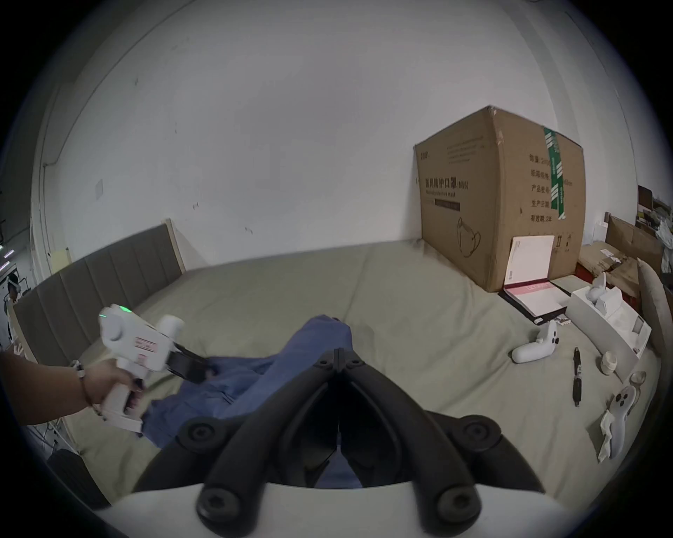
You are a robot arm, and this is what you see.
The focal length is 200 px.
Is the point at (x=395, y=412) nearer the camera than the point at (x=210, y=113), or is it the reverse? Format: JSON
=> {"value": "point at (x=395, y=412)"}
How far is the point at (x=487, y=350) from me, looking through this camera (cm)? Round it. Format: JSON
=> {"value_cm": 28}
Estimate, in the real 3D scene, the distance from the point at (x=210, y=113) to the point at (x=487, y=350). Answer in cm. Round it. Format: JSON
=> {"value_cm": 152}
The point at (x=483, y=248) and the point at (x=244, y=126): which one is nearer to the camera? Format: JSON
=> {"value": "point at (x=483, y=248)"}
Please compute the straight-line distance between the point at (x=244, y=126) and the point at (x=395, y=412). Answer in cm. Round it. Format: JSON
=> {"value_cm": 121}
